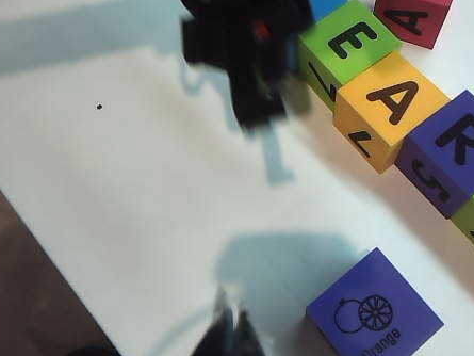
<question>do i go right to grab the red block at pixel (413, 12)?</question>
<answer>Yes</answer>
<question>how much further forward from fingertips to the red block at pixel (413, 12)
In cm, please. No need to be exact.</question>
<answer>Approx. 28 centimeters.</answer>
